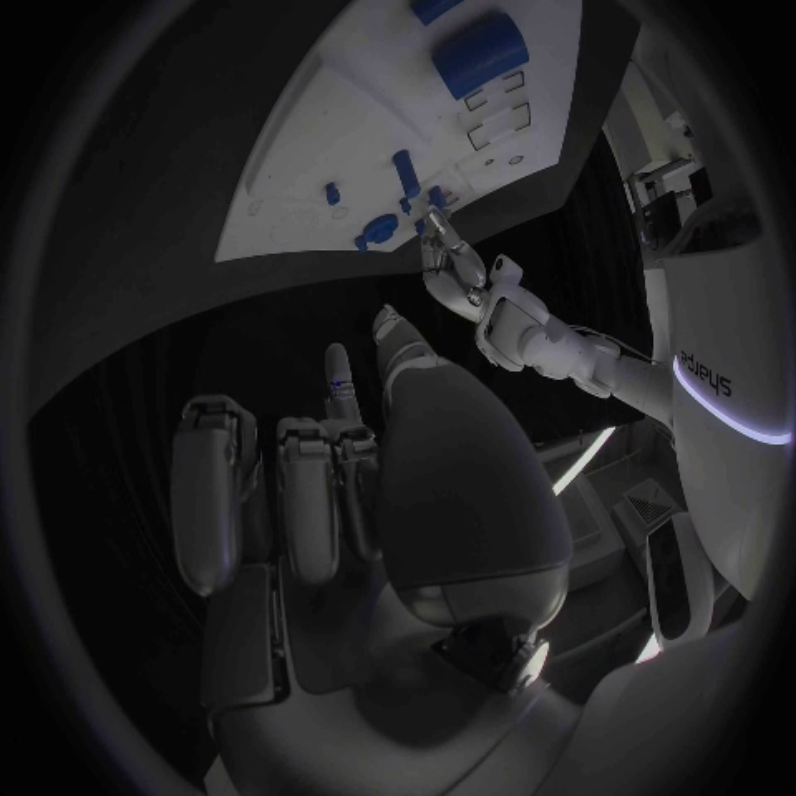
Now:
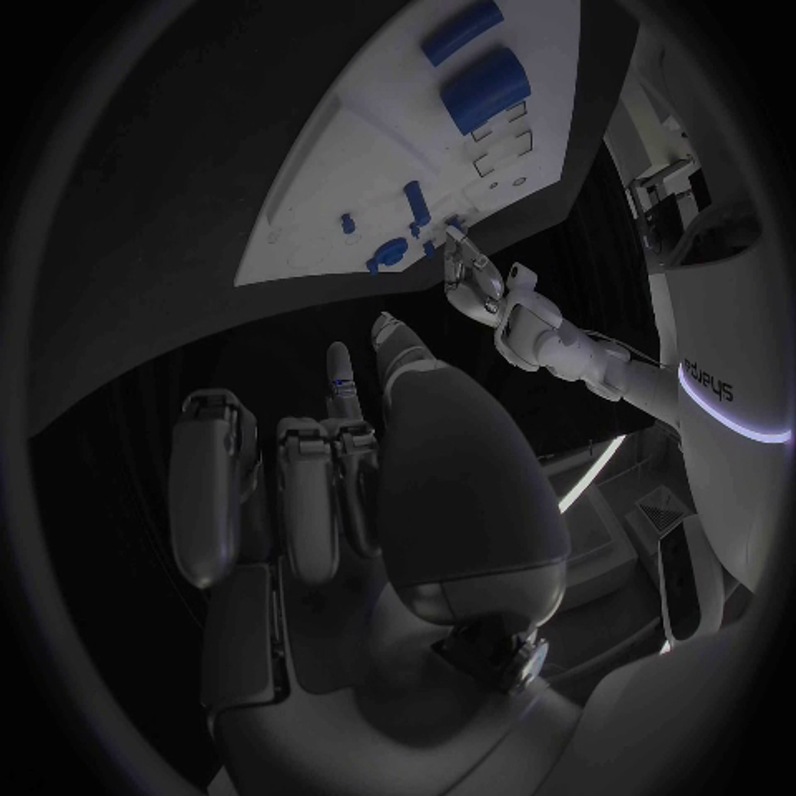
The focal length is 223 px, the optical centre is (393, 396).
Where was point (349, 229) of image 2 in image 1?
[333, 200]
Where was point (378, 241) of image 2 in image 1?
[367, 216]
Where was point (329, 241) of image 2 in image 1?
[314, 214]
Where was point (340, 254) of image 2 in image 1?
[327, 229]
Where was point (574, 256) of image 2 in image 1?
[569, 245]
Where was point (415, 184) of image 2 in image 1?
[405, 154]
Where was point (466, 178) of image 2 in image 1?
[460, 151]
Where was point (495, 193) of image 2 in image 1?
[490, 170]
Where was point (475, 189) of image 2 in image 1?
[469, 165]
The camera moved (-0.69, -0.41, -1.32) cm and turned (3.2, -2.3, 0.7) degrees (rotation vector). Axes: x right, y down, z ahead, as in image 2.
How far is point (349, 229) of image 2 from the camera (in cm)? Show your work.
Same point in image 1: (333, 200)
Lens distortion: too large to triangulate
Depth ≈ 20.6 cm
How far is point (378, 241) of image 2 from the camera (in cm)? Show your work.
Same point in image 1: (367, 216)
Lens distortion: too large to triangulate
Depth ≈ 32.1 cm
